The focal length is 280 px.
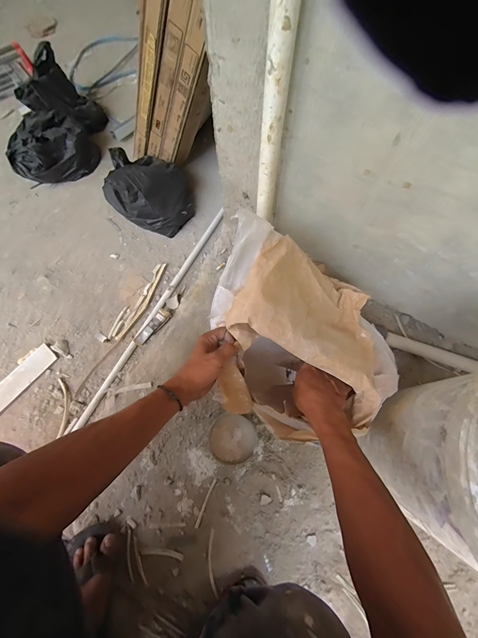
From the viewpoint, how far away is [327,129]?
1.357ft

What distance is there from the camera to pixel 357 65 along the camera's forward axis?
0.33m

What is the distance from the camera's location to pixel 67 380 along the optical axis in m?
0.71

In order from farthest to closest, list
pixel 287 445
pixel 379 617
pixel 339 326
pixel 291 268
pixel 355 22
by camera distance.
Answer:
1. pixel 287 445
2. pixel 339 326
3. pixel 291 268
4. pixel 355 22
5. pixel 379 617

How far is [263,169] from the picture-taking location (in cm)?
47.1

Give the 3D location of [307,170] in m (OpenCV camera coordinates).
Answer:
(0.121, -0.265, 0.491)

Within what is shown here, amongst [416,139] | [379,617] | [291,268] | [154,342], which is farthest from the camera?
[154,342]

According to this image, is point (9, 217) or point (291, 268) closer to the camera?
point (291, 268)

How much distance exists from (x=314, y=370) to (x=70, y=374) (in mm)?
622

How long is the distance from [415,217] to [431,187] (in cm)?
5.9

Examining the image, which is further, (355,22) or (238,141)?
(238,141)

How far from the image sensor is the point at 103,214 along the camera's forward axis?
2.863 ft

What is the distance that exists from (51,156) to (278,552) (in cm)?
119.3

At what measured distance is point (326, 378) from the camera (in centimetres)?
47.1

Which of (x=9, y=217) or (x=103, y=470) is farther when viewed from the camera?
(x=9, y=217)

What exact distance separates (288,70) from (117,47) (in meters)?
1.33

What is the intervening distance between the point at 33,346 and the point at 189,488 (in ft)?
1.83

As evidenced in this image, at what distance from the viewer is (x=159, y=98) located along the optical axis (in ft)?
2.24

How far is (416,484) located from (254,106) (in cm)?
63.6

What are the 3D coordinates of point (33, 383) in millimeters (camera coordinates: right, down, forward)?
(-527, 165, 705)

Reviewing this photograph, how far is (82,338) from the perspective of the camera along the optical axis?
0.74m

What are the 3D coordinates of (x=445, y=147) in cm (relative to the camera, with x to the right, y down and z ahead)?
(27.2, -22.6, 36.2)

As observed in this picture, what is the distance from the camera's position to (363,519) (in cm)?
31.4
